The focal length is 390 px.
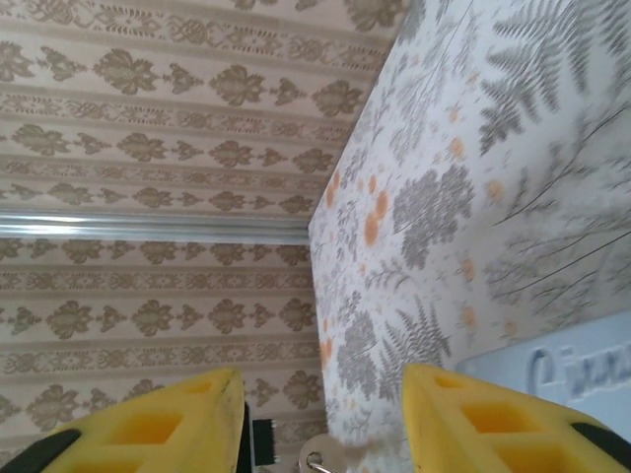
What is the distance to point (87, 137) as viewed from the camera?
21.99 inches

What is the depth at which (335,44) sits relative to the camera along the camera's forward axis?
1.507 feet

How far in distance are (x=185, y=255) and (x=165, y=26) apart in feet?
1.50

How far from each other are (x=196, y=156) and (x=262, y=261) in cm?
27.3

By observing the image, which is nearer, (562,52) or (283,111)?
(562,52)

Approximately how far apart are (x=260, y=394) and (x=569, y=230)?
0.61 meters

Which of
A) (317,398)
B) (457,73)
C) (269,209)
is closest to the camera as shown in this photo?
(457,73)

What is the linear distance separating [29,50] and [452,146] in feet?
1.54

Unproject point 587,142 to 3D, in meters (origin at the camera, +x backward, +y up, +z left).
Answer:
(-0.197, 0.049, -0.139)

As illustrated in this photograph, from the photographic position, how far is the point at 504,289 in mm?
251

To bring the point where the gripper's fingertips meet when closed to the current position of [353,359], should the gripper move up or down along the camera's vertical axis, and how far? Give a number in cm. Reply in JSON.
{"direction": "down", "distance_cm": 12.8}

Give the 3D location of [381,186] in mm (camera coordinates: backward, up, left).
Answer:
(-441, 57, -72)

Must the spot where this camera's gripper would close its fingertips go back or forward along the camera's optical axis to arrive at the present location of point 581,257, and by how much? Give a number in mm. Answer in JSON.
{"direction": "forward", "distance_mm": 105}

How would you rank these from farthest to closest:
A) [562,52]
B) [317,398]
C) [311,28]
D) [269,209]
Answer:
[269,209] → [317,398] → [311,28] → [562,52]

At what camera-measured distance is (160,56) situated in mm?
453

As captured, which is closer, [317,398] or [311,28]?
[311,28]

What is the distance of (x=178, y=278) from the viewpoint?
2.459 ft

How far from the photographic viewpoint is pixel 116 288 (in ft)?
2.34

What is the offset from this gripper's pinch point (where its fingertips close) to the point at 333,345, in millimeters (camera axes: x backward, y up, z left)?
(-500, -133, -22)

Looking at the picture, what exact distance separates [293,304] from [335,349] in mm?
217

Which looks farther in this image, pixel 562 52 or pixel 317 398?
pixel 317 398

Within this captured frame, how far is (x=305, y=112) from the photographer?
1.824 feet

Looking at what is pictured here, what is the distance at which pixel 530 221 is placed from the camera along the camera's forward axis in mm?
231

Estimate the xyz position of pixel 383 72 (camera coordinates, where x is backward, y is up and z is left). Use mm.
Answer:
(-442, 189, -74)

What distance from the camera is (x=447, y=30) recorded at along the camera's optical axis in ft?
1.05

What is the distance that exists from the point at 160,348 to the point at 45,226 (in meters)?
0.32

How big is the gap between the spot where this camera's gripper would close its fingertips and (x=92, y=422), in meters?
0.05
